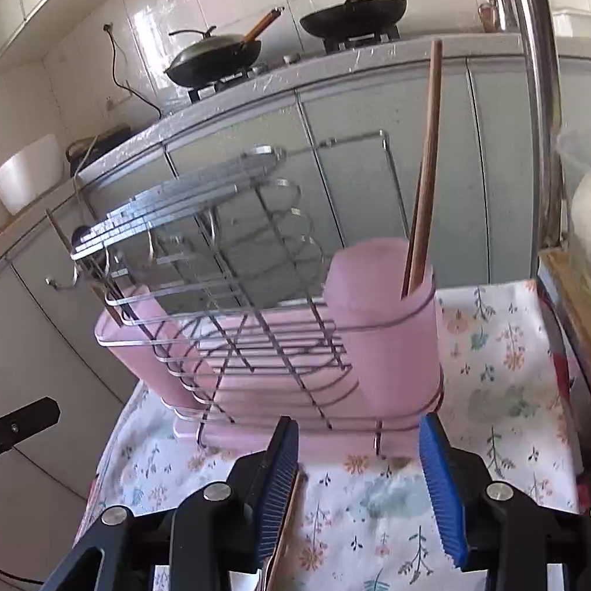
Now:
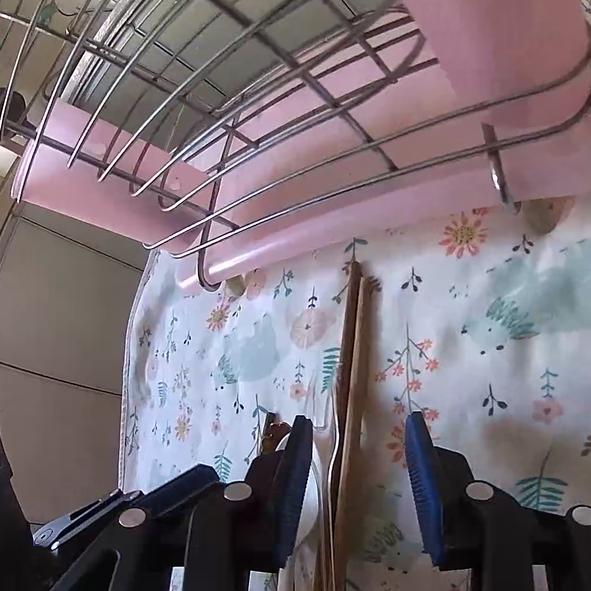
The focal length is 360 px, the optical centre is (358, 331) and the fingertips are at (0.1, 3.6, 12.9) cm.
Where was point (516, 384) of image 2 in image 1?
[368, 537]
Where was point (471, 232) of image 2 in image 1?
[361, 462]
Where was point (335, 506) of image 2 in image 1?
[267, 584]
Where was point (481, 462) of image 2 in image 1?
[346, 571]
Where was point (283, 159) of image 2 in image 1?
[265, 386]
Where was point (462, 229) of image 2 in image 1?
[356, 459]
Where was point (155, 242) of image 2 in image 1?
[173, 404]
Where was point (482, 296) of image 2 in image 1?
[359, 494]
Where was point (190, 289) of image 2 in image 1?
[184, 440]
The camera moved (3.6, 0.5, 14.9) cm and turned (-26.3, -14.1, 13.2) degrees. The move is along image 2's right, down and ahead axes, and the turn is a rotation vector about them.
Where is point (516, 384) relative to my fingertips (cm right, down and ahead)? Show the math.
Match in image 1: (368, 537)
Lens distortion: too large to triangulate
Depth ≈ 12.2 cm
Right of the camera ≈ 5.8 cm
Down from the camera ≈ 1.9 cm
From the fingertips = (right, down, depth) − fingertips = (5.8, 1.9, 12.2) − (0.1, 3.6, 12.9) = (5.7, -1.7, -0.7) cm
Between the fingers? no
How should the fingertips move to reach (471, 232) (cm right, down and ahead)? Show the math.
Match in image 1: (361, 462)
Lens distortion: too large to triangulate
Depth ≈ 14.8 cm
Right of the camera ≈ 5.0 cm
Down from the camera ≈ -4.3 cm
From the fingertips = (right, down, depth) − fingertips = (5.0, -4.3, 14.8) − (0.1, 3.6, 12.9) = (4.9, -7.9, 1.9) cm
Between the fingers? no
